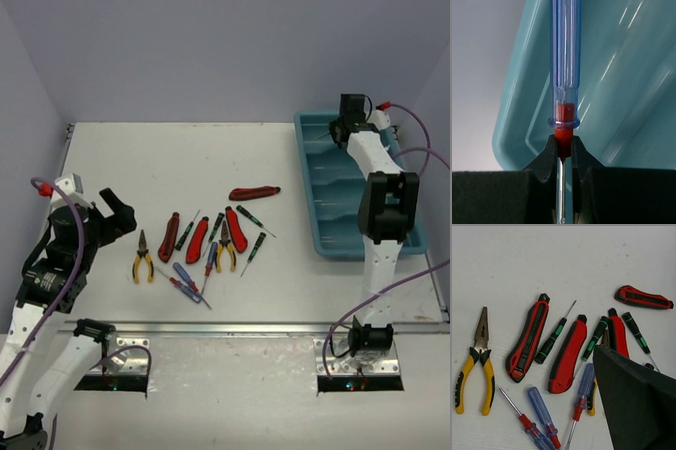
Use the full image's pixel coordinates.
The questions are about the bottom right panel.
The TCP must translate sideways to align with the lone red knife @ <643, 296>, by 24.8 centimetres right.
Moving straight along its axis, the tool tip reaches the level of the lone red knife @ <643, 296> after 28.4 centimetres.
